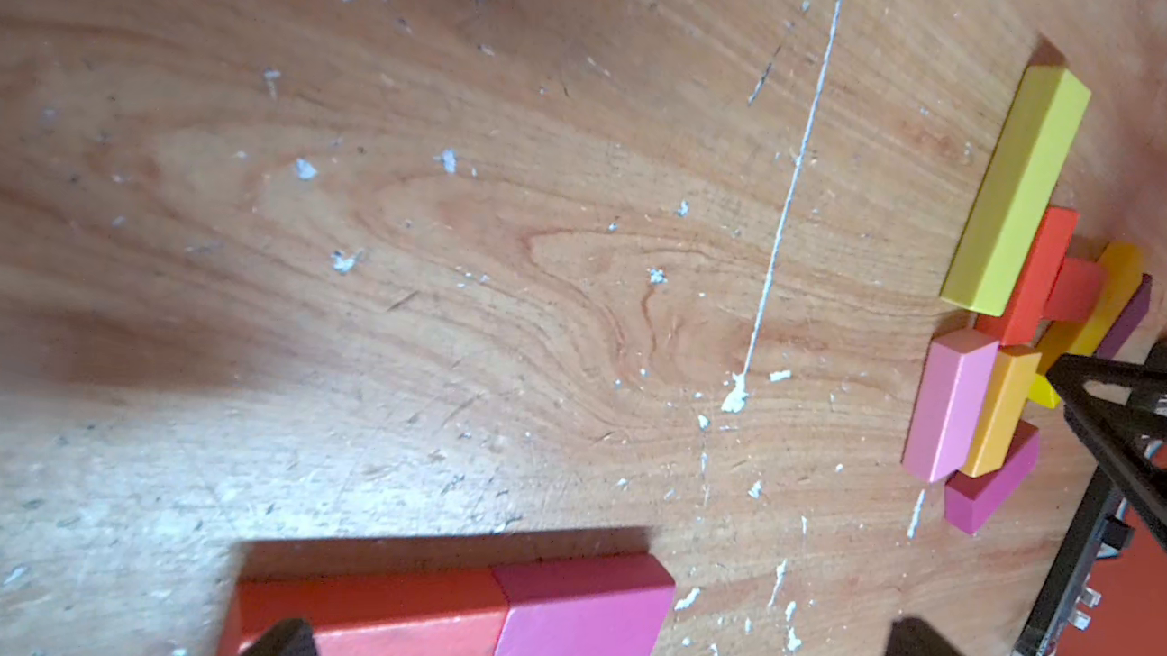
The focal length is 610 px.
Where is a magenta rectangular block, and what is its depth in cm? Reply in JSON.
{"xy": [962, 354], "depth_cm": 24.7}
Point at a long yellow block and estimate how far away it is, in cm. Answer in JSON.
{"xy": [1077, 339], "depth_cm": 31.1}
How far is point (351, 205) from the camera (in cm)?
11.7
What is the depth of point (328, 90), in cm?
10.9
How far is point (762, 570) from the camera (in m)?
0.241
